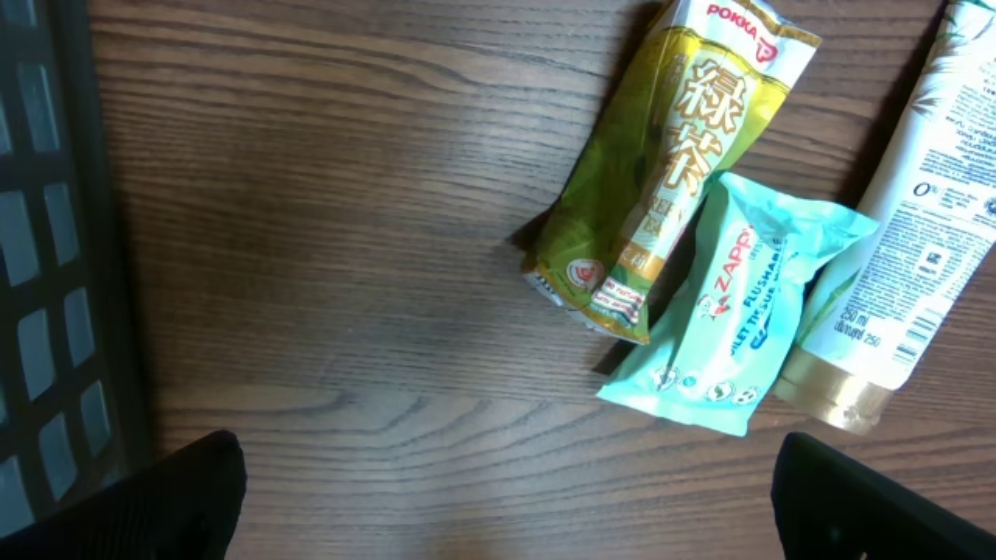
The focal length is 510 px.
Q: Which is closer to the hand's fingertips, the green packet near (693, 378) or the tube near (890, 285)? Format: JSON
A: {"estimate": "green packet"}
